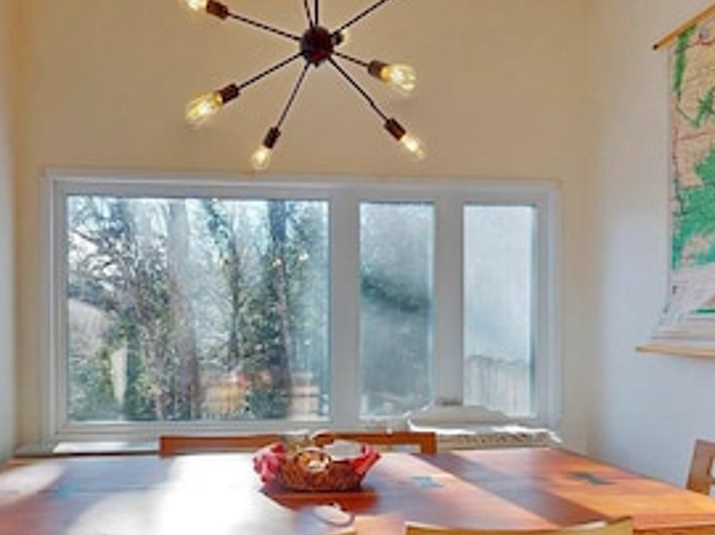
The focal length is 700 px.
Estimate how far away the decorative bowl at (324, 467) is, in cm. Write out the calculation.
Edges: (252, 460), (380, 460)
Real size ≈ 34.4 cm
Size in pixels = 380 - 252 = 128 px
Depth = focal length * real size / size in pixels = 700 * 34.4 / 128 = 188.1 cm
